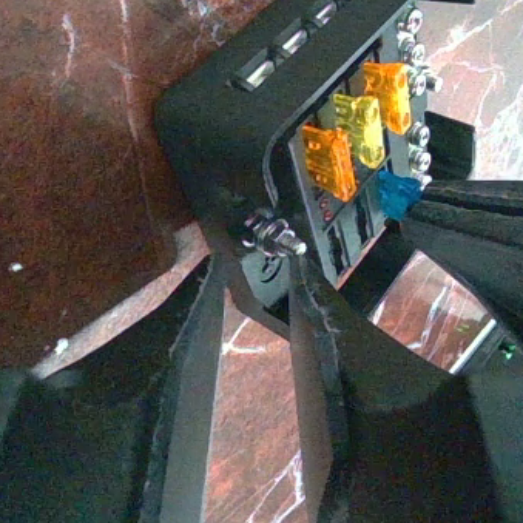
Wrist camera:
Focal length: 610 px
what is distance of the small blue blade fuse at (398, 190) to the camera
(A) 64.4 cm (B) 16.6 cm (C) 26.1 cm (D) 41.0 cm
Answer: (B)
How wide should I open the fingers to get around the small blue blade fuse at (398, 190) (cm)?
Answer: 1.1 cm.
